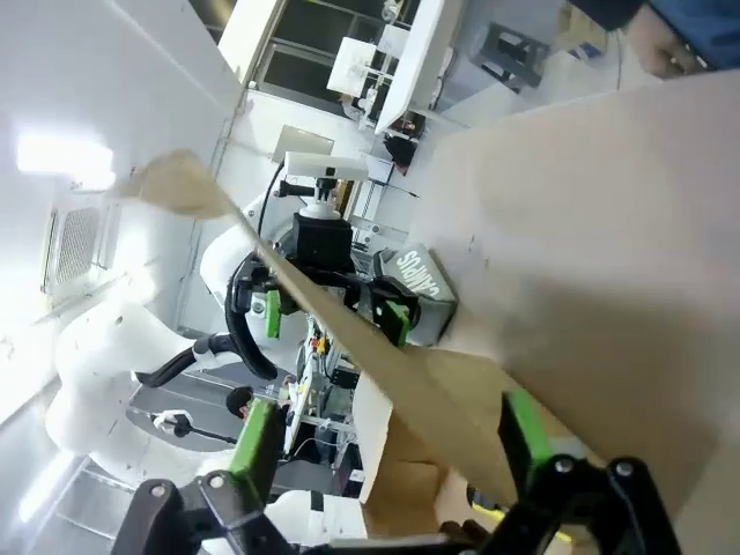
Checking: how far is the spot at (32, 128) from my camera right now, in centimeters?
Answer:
153.6 cm
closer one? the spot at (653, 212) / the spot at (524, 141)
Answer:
the spot at (653, 212)
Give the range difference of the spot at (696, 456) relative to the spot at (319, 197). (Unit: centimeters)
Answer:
-23.9 cm
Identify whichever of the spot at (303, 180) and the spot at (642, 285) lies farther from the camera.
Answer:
the spot at (303, 180)
